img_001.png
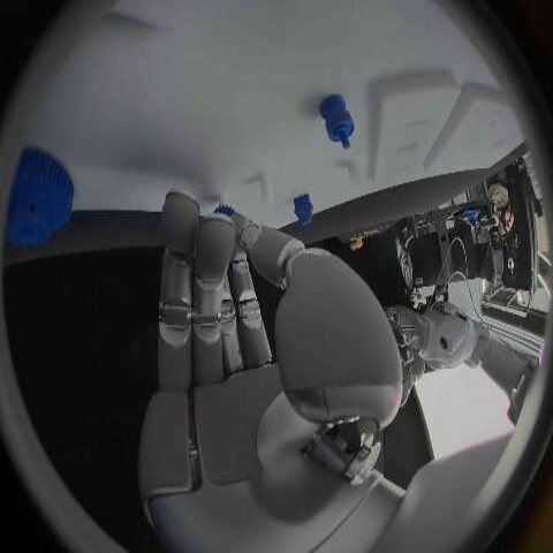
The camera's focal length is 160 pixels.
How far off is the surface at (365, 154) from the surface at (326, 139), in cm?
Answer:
4.4 cm
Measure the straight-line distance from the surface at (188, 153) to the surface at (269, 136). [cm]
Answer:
4.5 cm
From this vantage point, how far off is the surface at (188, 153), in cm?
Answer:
6.7 cm
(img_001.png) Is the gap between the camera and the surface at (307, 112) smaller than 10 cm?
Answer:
yep
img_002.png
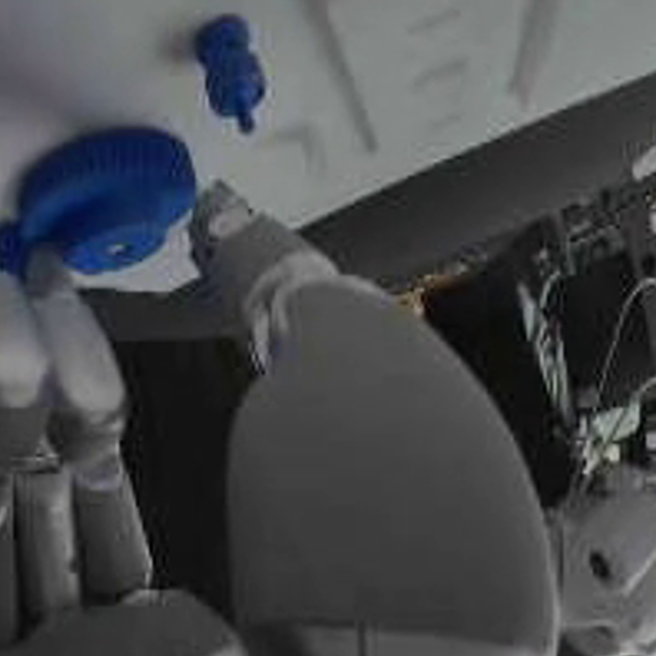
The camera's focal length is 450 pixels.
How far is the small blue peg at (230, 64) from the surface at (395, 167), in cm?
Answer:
15.0 cm
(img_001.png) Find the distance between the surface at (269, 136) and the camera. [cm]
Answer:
7.2 cm
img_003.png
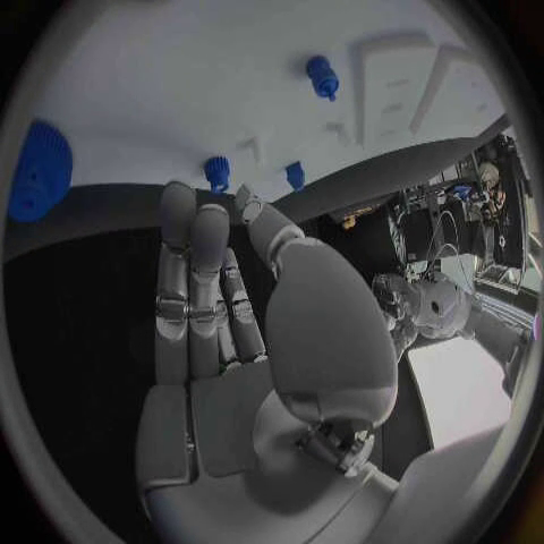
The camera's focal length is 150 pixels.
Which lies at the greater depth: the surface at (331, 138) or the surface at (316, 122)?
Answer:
the surface at (331, 138)
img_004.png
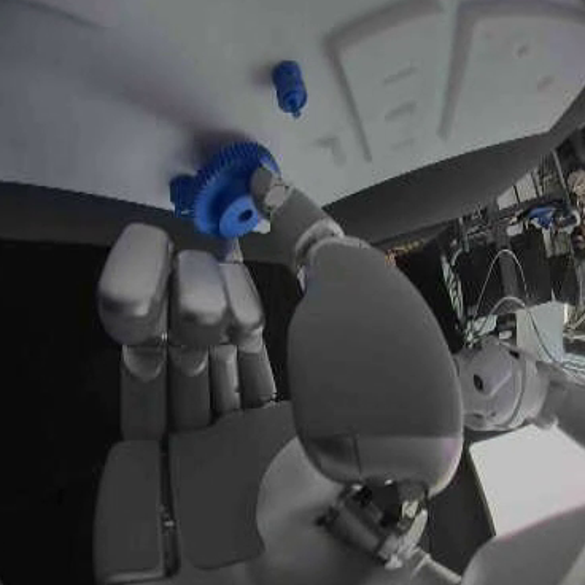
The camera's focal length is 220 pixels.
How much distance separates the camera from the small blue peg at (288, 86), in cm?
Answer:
7.4 cm
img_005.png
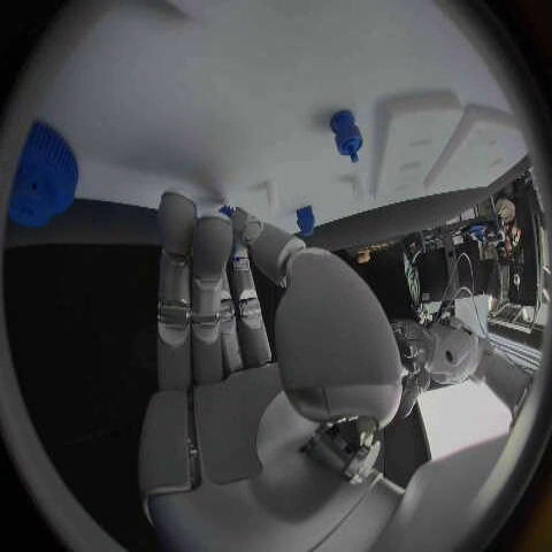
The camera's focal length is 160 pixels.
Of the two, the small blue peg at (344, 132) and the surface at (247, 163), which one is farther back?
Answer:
the surface at (247, 163)
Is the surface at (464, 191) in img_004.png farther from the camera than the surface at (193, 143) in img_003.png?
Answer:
yep
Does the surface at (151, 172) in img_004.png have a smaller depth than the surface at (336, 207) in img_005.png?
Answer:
yep
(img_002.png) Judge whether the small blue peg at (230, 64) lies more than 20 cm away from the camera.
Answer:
nope
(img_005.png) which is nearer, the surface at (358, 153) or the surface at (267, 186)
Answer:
the surface at (358, 153)
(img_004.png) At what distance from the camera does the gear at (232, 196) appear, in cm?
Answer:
11.9 cm
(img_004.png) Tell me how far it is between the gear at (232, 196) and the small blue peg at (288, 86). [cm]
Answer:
6.2 cm
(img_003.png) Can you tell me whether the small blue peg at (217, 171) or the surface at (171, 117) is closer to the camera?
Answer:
the surface at (171, 117)
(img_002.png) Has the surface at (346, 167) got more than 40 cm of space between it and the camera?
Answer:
nope
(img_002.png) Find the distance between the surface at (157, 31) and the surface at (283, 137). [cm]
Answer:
7.4 cm
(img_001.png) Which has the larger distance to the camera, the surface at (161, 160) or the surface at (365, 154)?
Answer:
the surface at (365, 154)
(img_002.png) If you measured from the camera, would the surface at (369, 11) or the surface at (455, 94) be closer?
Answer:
the surface at (369, 11)
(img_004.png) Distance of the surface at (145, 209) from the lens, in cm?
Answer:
15.9 cm
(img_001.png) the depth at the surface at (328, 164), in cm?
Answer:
10.8 cm
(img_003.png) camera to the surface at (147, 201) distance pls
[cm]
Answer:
13.0 cm
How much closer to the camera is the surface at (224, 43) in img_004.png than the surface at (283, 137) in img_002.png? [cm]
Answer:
9.9 cm
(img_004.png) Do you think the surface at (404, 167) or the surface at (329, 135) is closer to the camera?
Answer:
the surface at (329, 135)
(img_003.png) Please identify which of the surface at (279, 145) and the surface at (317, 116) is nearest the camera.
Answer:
the surface at (317, 116)
